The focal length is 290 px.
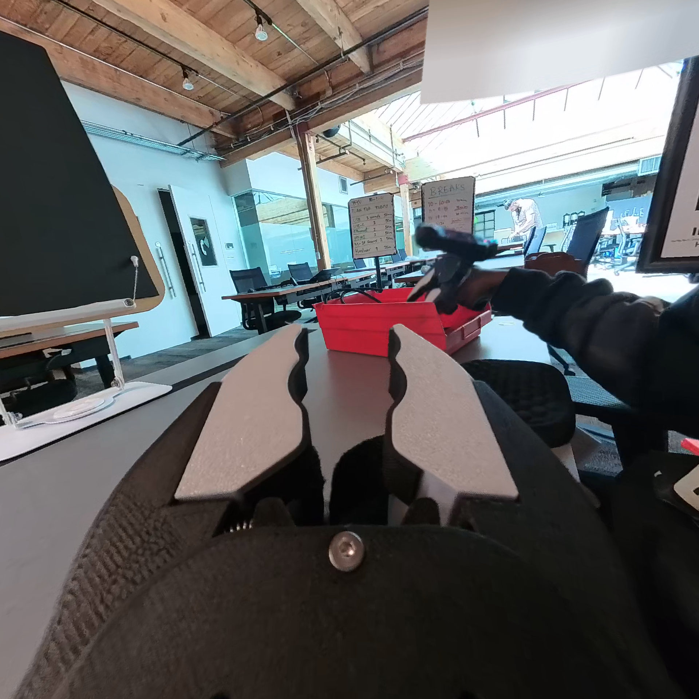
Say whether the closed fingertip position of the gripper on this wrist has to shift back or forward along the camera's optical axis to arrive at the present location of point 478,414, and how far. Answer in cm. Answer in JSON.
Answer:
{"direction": "back", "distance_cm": 6.4}

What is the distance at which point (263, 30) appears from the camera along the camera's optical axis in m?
2.948

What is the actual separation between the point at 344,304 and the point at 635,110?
22.606 feet

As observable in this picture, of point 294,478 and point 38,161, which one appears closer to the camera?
point 294,478

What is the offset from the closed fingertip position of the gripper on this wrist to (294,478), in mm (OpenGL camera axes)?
(-13, -41, 73)

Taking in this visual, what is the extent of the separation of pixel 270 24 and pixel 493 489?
4.695m

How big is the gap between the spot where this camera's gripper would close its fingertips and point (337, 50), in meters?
5.127

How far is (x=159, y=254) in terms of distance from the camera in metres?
4.496

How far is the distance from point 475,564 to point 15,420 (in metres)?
0.635

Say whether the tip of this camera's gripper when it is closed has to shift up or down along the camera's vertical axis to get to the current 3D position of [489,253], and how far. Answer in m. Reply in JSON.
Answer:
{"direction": "up", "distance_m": 0.139}

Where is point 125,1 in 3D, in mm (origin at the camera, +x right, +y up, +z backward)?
(-1862, 2899, -2441)

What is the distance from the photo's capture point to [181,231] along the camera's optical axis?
4559mm

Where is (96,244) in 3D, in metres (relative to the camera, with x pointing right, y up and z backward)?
(-0.410, 0.171, -0.475)

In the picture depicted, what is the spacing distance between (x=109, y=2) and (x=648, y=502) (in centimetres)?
423.9

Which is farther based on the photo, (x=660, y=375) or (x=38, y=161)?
(x=38, y=161)

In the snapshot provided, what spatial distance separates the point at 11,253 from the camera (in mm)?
396

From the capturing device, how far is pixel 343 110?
405.8 cm

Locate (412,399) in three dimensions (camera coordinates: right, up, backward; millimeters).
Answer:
(18, -14, -86)

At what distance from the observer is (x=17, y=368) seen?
49.03 inches

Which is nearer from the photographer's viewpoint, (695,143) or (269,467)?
(269,467)

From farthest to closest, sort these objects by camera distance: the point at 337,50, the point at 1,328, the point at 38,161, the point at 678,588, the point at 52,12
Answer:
the point at 337,50, the point at 52,12, the point at 38,161, the point at 1,328, the point at 678,588

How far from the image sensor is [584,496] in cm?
6.1

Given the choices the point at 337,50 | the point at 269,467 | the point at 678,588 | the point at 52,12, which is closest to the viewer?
the point at 269,467

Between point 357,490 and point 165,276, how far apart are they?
5383 millimetres

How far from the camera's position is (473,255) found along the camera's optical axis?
1.495 ft

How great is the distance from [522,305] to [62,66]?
5.062 metres

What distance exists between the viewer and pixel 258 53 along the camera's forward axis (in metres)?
3.551
